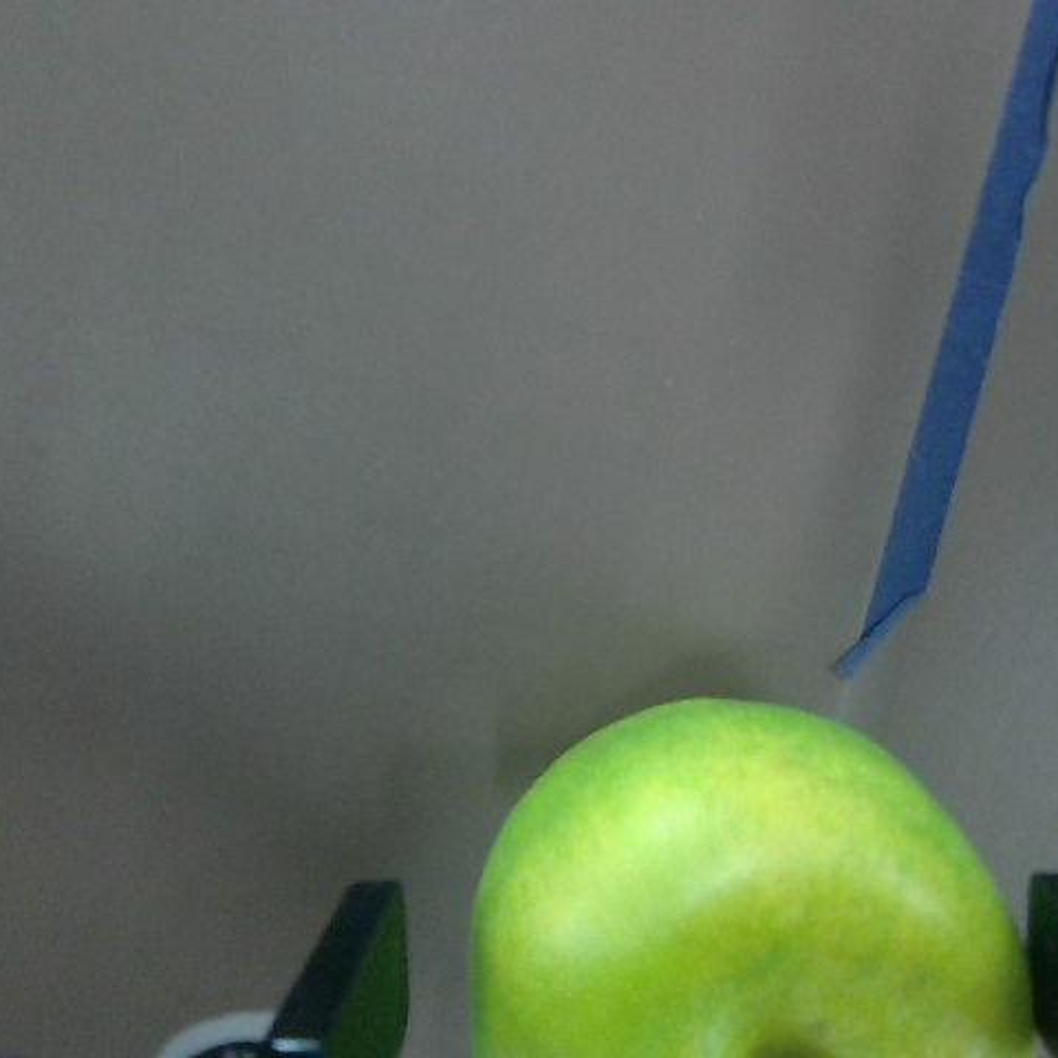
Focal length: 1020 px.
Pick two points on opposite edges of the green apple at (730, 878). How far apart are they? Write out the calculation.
True span ~ 7.2 cm
Endpoints: (483, 878), (990, 878)
Span in the image = 990 - 483 = 507 px
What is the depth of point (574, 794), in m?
0.146
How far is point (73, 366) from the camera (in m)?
0.164
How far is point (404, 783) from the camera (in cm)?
17.9
